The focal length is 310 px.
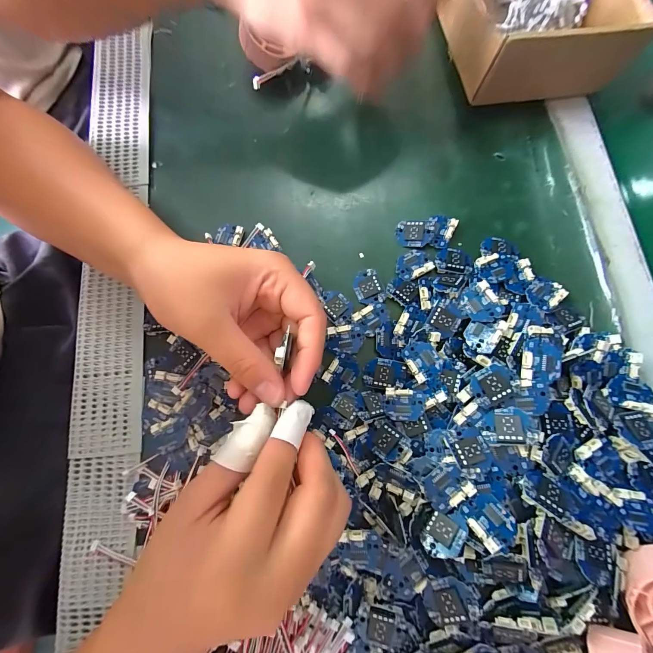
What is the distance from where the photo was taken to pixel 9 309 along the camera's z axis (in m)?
0.282

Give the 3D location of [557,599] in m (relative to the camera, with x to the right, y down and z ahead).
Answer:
(0.131, 0.154, 0.176)

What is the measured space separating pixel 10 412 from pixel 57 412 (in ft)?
0.104

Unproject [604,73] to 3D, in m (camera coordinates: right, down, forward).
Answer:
(0.232, -0.211, 0.259)

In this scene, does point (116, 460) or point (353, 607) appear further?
point (116, 460)

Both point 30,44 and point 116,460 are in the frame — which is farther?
point 30,44

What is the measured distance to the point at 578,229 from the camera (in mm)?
241

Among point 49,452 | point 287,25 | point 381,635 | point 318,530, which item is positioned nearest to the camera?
point 318,530

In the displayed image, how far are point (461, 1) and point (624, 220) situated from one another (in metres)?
0.221

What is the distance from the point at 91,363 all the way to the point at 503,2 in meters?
0.491

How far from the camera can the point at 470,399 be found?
0.201m

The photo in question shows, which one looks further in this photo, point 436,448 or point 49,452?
point 49,452

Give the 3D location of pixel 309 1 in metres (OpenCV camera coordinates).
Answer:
(-0.011, -0.197, 0.188)

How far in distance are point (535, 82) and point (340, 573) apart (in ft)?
1.316

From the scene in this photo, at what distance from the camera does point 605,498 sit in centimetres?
18.4

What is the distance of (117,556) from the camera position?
21.0 cm

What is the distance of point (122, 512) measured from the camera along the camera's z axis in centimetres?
21.6

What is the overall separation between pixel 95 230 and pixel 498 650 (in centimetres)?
34.2

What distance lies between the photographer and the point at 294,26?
0.203 metres

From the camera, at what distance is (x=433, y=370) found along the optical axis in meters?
0.215

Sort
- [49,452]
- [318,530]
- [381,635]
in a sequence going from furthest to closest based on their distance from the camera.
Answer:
1. [49,452]
2. [381,635]
3. [318,530]

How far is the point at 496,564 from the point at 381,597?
0.074 meters

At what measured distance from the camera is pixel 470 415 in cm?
20.1
